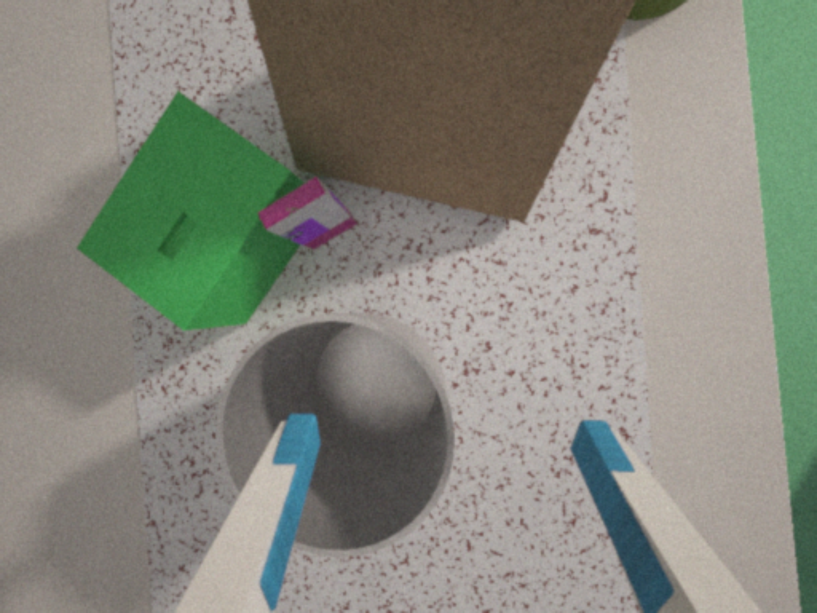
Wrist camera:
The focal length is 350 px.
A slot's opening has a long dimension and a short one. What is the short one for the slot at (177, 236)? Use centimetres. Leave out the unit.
0.8
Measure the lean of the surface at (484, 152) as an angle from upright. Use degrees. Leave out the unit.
29
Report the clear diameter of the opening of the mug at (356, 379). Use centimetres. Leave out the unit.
6.8
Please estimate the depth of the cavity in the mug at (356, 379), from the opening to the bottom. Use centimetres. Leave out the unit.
7.3
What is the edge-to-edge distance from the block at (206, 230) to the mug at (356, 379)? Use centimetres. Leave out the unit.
3.7
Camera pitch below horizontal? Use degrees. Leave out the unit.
85
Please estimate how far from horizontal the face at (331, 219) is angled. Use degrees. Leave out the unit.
90
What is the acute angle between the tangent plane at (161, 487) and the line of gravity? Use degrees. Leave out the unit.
90
